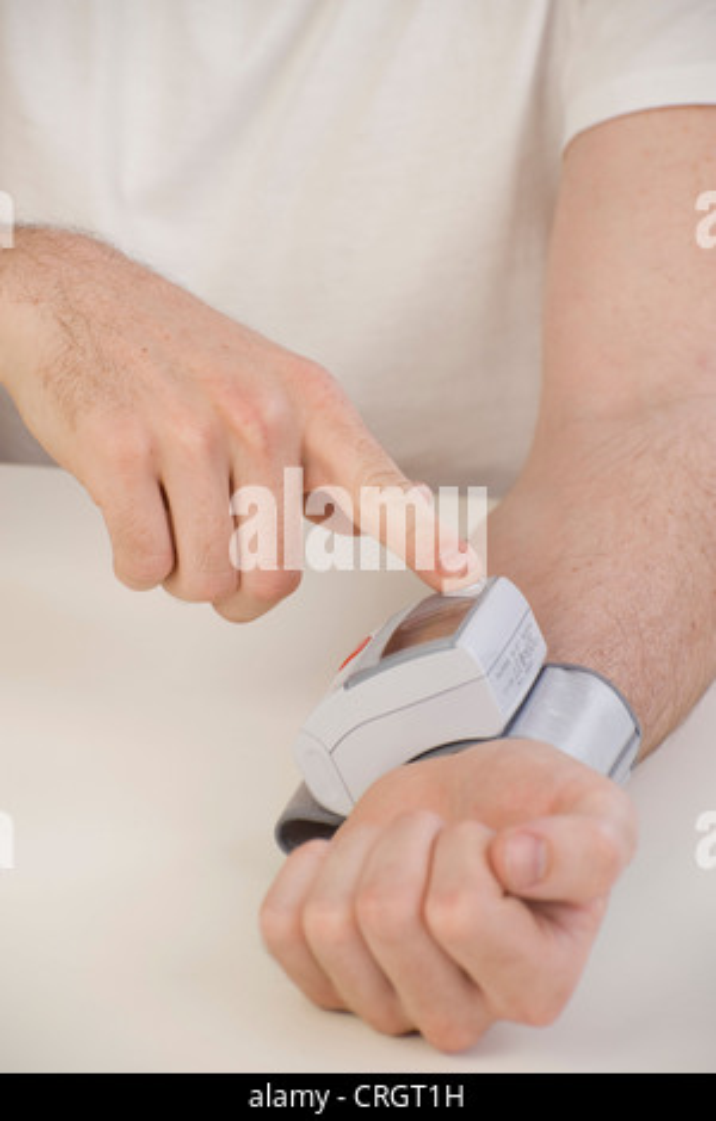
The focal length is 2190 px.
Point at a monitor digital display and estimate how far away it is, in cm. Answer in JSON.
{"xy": [430, 623], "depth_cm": 59.6}
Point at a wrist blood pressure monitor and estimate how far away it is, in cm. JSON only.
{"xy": [449, 702], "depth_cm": 57.9}
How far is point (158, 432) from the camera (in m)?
0.613
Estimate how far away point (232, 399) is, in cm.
61.7
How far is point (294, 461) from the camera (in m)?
0.621
